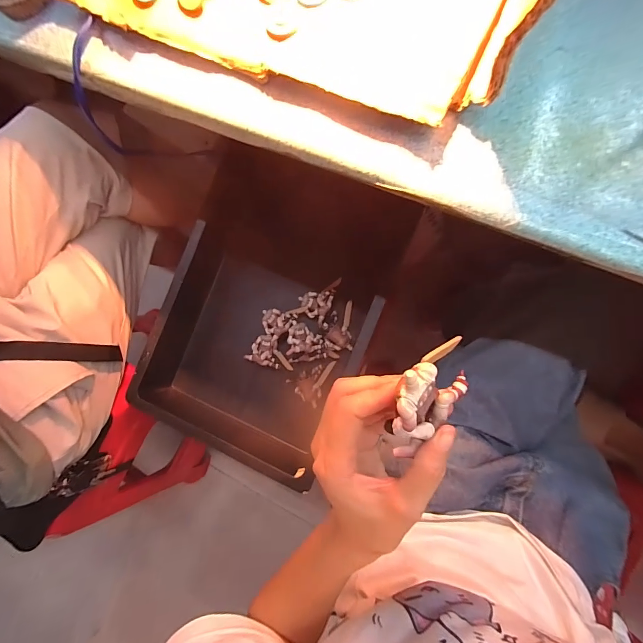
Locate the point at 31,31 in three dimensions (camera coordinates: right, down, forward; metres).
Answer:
(-0.274, -0.274, 0.305)

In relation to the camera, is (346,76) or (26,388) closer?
(346,76)

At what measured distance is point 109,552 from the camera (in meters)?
1.146

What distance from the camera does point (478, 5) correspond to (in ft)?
0.794

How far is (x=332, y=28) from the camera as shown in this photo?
0.258m

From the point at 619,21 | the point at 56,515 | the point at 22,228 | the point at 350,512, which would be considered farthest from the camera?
the point at 56,515

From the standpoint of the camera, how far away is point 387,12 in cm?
25.5

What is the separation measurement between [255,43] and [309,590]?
429 mm

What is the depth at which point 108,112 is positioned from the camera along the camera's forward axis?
1.491 feet

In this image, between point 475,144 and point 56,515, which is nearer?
point 475,144

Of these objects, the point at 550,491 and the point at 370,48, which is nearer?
the point at 370,48

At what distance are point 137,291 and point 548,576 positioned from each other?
68.4cm

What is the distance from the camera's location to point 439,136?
0.840ft

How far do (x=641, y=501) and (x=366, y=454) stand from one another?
35.53 inches

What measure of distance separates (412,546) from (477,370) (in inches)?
8.00

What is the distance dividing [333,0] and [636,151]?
0.789 feet

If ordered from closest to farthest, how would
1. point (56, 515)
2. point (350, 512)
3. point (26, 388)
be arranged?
point (350, 512) < point (26, 388) < point (56, 515)

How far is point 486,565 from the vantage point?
1.151 ft

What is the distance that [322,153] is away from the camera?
267 mm

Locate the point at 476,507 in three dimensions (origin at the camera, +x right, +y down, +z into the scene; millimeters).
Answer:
(176, 214, 405)

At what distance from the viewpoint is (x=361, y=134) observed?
0.859 feet

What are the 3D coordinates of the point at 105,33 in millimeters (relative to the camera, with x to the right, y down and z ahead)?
(-195, -259, 294)

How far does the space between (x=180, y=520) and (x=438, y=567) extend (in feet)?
3.086
